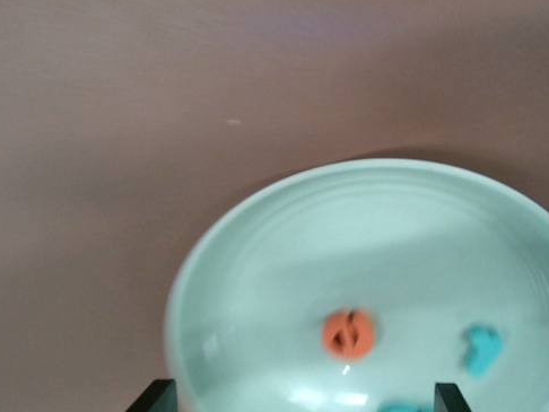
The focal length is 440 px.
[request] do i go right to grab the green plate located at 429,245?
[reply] yes
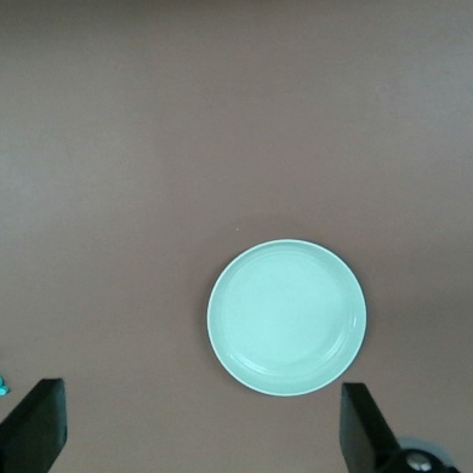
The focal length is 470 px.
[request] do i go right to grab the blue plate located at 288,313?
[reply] yes
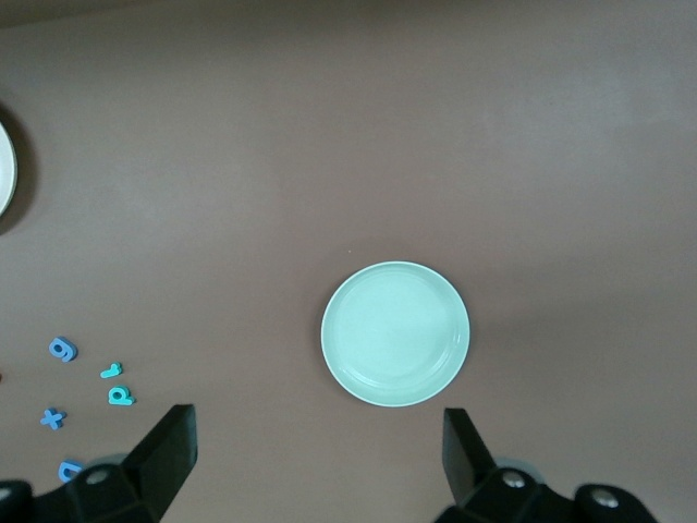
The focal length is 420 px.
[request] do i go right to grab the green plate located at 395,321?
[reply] yes
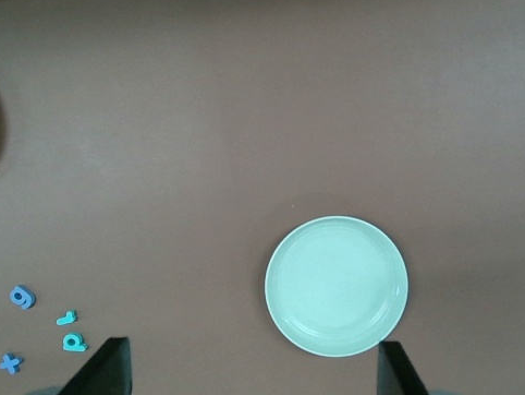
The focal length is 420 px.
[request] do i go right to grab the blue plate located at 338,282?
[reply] yes
